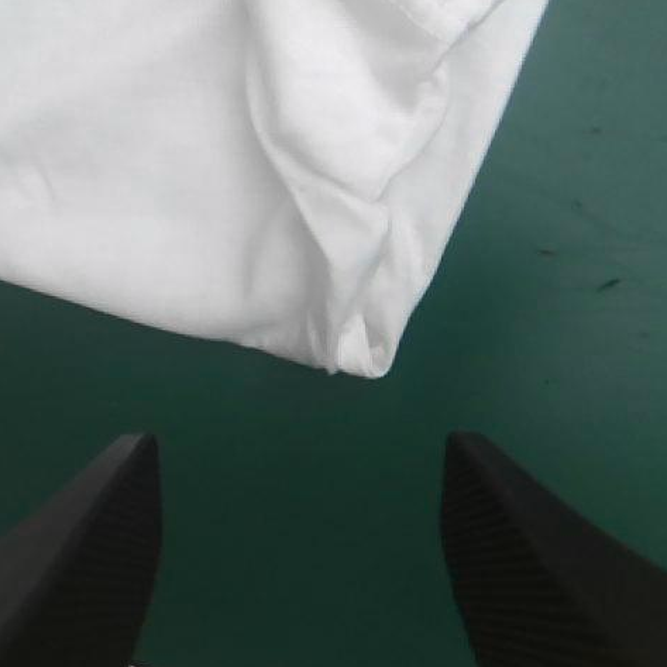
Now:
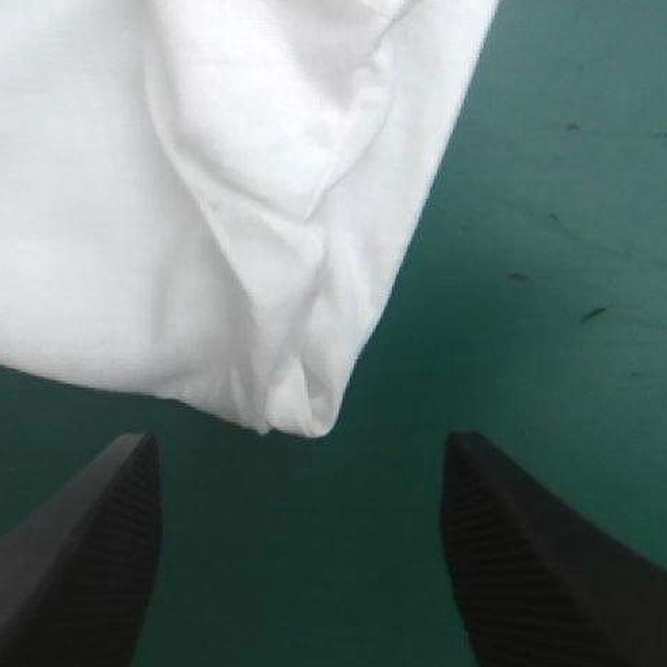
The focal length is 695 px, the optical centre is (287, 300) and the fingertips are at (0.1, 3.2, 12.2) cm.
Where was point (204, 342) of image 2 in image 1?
[285, 298]
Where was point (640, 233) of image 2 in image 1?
[651, 218]
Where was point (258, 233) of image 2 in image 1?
[337, 210]
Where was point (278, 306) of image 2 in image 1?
[351, 268]
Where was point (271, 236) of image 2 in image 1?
[347, 212]
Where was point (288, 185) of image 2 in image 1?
[362, 173]
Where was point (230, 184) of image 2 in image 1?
[315, 170]
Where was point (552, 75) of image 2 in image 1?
[579, 89]
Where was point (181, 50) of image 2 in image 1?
[279, 64]
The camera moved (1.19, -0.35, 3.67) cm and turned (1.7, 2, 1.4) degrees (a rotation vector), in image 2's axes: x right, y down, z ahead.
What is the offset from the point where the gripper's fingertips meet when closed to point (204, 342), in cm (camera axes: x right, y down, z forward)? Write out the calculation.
In image 1: (285, 298)
Lens distortion: small
Corrected for the turn = (285, 298) rotated by (-1.7, -2, -1.4) degrees = (261, 319)
Shift in x = 261 - 204 = 57 px
Pixels from centre = 261 - 287 = -26 px
Depth = (focal length * move right - pixels from centre * move ahead) / shift = (695 * 1.19 - (-26) * 3.67) / 57 = (827.05 - (-95.42)) / 57 = 922.47 / 57 = 16.2 cm
Right of the camera = (x - centre x) * depth / focal length = (204 - 287) * 16.2 / 695 = -1.9 cm
Down from the camera = (y - centre y) * depth / focal length = (342 - 300) * 16.2 / 695 = 1.0 cm
Offset = (right, down, depth) - fingertips = (-1.9, 1.0, 16.2) - (0.1, 3.2, 12.2) = (-2.0, -2.2, 4.0) cm
Is that point where the fingertips would close? no
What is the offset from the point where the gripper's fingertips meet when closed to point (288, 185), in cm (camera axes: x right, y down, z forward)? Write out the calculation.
In image 1: (362, 173)
Lens distortion: small
Corrected for the turn = (362, 173) rotated by (-1.7, -2, -1.4) degrees = (334, 193)
Shift in x = 334 - 288 = 46 px
Pixels from centre = 334 - 287 = 47 px
Depth = (focal length * move right - pixels from centre * move ahead) / shift = (695 * 1.19 - 47 * 3.67) / 46 = (827.05 - 172.49) / 46 = 654.56 / 46 = 14.2 cm
Right of the camera = (x - centre x) * depth / focal length = (288 - 287) * 14.2 / 695 = 0.0 cm
Down from the camera = (y - centre y) * depth / focal length = (185 - 300) * 14.2 / 695 = -2.3 cm
Offset = (right, down, depth) - fingertips = (0.0, -2.3, 14.2) - (0.1, 3.2, 12.2) = (-0.1, -5.5, 2.0) cm
Is that point where the fingertips would close? no
